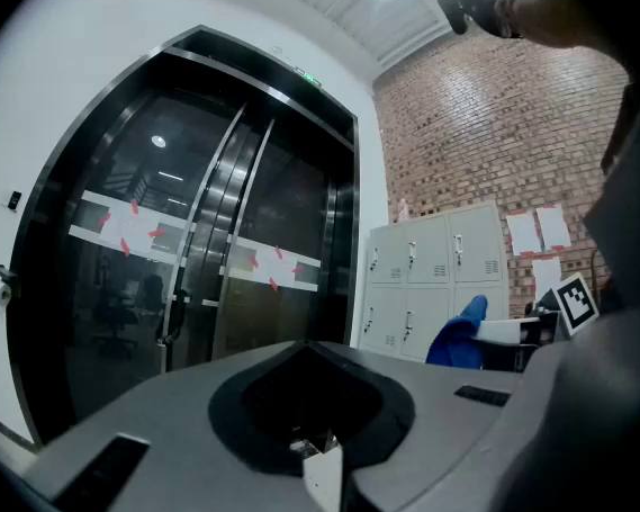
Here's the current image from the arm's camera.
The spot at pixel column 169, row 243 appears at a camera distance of 25.7 in.
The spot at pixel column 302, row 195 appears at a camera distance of 49.6 in.
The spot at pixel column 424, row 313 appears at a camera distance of 34.3 in.
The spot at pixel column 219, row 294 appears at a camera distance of 31.0 in.
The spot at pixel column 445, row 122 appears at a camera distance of 51.0 in.
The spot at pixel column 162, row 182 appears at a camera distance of 25.2 in.
